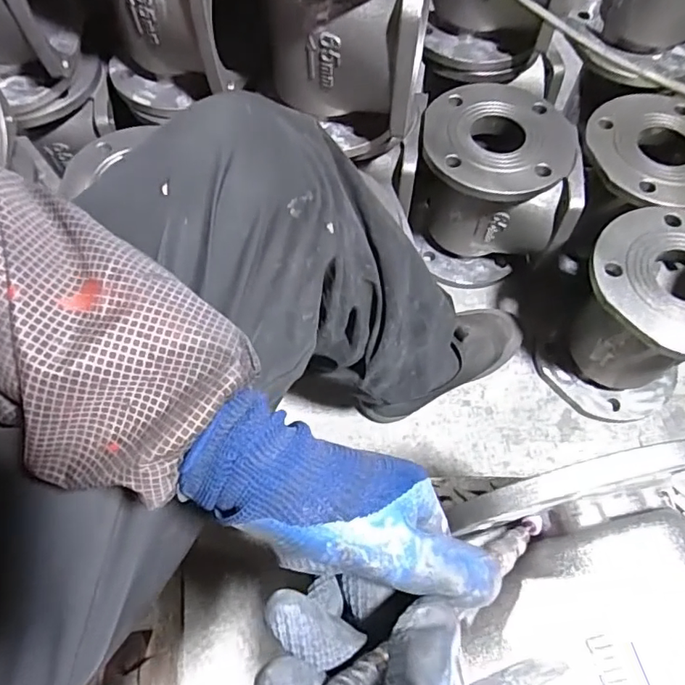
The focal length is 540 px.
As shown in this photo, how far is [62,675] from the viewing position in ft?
0.90

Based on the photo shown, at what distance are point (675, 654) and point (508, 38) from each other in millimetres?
661

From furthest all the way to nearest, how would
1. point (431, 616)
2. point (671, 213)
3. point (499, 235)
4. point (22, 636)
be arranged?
point (499, 235) → point (671, 213) → point (22, 636) → point (431, 616)

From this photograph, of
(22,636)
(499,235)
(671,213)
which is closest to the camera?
(22,636)

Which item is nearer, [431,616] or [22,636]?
[431,616]

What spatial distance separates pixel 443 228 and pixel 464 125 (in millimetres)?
133

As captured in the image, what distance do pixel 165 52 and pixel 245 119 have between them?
0.38 m

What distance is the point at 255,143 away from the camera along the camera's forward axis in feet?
0.96

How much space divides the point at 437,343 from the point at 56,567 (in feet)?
1.29

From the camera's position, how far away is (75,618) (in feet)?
0.91

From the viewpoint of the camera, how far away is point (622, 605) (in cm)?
27.4

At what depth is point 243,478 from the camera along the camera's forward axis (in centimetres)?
22.7

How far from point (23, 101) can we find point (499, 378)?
26.64 inches

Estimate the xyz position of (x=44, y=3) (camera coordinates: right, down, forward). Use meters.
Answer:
(-0.368, -0.418, 0.667)

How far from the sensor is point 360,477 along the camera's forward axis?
238 millimetres

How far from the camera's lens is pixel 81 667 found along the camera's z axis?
0.938 feet

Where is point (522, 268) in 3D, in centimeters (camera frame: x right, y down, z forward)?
(25.5, -10.5, 76.8)

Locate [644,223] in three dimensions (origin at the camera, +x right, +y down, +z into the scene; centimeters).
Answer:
(32.2, -12.6, 57.6)

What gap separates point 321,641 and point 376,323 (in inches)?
11.20

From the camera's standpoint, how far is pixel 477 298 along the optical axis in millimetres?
770

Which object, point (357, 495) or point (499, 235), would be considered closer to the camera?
point (357, 495)

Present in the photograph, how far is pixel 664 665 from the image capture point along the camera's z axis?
25.9 cm

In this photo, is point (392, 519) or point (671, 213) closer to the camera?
point (392, 519)
